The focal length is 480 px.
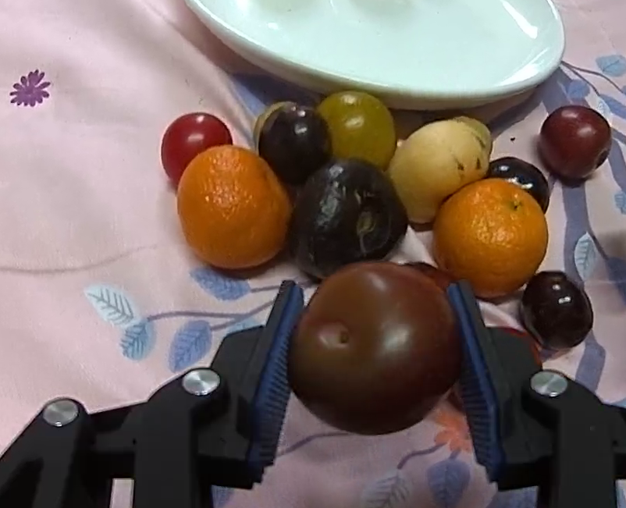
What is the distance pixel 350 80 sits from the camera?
7.73 inches

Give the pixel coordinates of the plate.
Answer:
(530,65)

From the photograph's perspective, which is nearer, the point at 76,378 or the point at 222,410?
the point at 222,410

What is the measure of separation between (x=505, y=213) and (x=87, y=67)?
225 millimetres

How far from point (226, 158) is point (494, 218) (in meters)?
0.098

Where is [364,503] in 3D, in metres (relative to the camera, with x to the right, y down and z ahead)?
(0.013, 0.076, 0.130)

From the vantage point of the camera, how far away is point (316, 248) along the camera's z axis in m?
0.163

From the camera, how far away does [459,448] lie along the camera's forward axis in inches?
5.84

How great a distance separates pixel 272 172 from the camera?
174 mm

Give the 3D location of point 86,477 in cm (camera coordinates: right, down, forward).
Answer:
(-3.7, 3.8, 6.6)

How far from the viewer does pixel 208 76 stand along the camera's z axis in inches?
8.92

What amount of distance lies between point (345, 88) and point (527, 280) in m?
0.111

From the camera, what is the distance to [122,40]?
244 mm

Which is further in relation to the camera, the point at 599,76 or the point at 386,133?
the point at 599,76

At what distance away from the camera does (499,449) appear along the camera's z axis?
0.068 m

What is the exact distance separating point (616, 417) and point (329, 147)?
13.8 centimetres

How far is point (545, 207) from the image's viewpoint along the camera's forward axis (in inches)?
7.79

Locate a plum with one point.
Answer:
(374, 354)

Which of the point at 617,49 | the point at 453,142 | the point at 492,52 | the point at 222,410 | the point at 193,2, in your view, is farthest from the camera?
the point at 617,49
